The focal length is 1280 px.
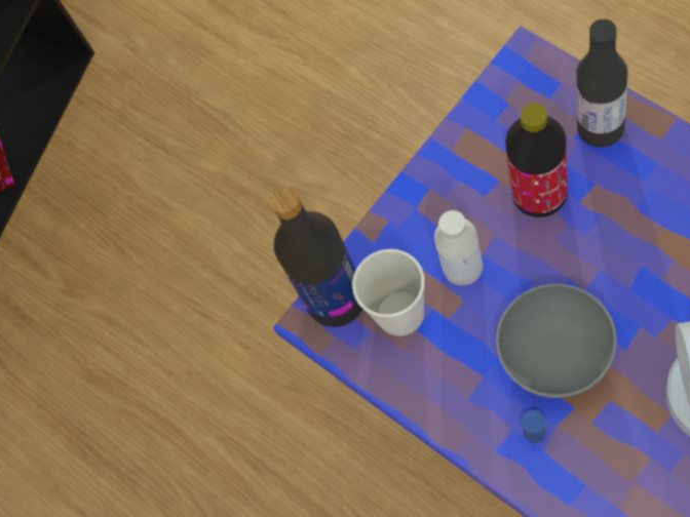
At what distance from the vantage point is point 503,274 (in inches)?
62.34

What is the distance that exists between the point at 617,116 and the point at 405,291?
13.28 inches

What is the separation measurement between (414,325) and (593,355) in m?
0.217

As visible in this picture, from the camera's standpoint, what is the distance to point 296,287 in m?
1.494

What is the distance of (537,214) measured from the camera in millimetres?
1596

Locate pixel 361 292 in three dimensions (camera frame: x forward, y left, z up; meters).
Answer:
(1.521, -0.020, -0.041)

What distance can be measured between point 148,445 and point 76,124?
0.734 meters

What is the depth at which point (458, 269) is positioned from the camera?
5.044 ft

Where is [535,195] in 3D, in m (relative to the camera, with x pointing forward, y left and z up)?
(1.543, -0.230, 0.076)

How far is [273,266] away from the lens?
2.529m

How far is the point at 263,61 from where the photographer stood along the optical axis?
8.896ft

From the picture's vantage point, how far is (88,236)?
262.5cm

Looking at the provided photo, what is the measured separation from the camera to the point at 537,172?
1485 millimetres

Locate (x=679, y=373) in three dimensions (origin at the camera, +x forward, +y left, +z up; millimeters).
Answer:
(1464, -383, -132)

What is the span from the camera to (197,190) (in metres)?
2.622
